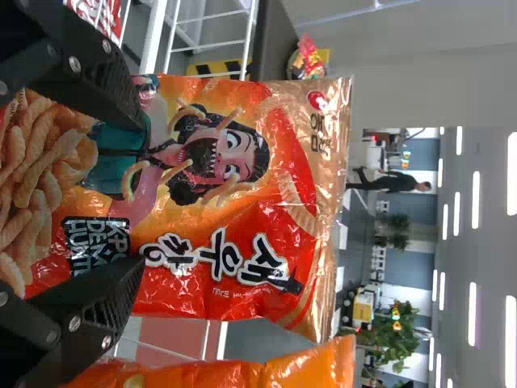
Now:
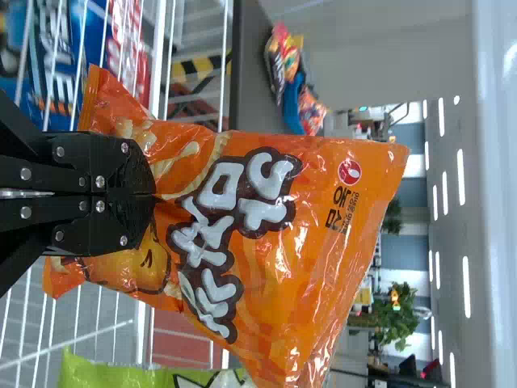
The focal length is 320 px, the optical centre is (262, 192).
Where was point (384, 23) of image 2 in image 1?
[421, 43]
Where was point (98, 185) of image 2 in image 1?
moved
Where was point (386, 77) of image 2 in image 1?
[414, 99]
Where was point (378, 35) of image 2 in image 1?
[412, 56]
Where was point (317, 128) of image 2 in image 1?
hidden
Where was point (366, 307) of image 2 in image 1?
[366, 324]
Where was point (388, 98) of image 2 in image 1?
[414, 120]
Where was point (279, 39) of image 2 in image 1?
[304, 53]
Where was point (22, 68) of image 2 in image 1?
out of view
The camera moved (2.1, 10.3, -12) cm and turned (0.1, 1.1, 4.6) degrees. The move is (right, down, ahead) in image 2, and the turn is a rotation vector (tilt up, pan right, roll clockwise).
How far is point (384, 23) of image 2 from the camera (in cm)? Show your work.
In image 1: (421, 43)
Lens distortion: small
Without the rotation = (421, 43) rotated by (-0.1, -1.1, -4.6) degrees = (401, 33)
Disparity in x = 401 - 384 = 17 px
Pixels from centre = 401 - 262 = 139 px
Depth = (focal length × move right - pixels from centre × move ahead) / disparity = (320 × 2.1 - 139 × (-12)) / 17 = (672 - (-1668)) / 17 = 2340 / 17 = 137.6 cm
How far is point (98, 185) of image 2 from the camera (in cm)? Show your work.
In image 1: it moved, so can't triangulate
Estimated depth ≈ 13.2 cm
